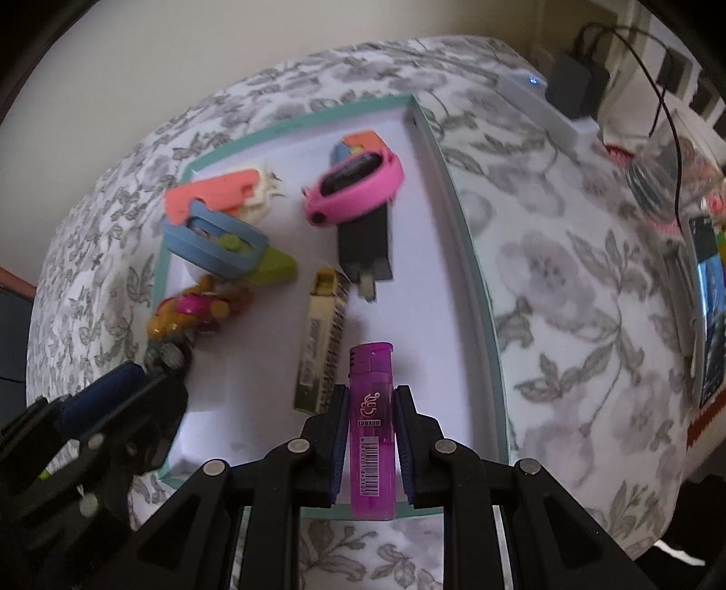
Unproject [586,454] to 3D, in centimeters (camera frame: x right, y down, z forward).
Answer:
(14.5, 8.9, 12.6)

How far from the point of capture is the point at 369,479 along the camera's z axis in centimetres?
10.3

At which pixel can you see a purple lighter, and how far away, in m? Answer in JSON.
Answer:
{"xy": [371, 418], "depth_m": 0.115}

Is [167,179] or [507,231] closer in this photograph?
[507,231]

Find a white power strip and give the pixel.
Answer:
(540, 107)

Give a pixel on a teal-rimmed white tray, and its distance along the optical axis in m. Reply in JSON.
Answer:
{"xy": [472, 282], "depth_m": 0.151}

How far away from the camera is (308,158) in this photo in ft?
0.698

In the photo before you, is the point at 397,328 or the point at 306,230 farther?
the point at 306,230

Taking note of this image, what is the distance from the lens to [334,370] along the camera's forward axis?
0.158 m

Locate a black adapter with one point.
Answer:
[574, 84]

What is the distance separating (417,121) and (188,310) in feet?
0.764

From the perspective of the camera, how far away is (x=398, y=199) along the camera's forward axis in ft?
0.615

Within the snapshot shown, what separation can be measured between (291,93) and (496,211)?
291mm

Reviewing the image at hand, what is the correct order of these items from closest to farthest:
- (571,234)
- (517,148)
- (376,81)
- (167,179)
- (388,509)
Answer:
(388,509), (571,234), (517,148), (376,81), (167,179)

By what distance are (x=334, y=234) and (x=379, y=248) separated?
61mm

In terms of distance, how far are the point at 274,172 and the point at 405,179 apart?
0.388ft

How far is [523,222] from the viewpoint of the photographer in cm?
17.1

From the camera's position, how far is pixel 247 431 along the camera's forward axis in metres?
0.167

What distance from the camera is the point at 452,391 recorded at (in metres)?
0.152

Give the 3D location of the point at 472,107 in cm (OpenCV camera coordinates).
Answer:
(10.5, -21.3, 20.7)

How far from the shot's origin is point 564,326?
0.150m
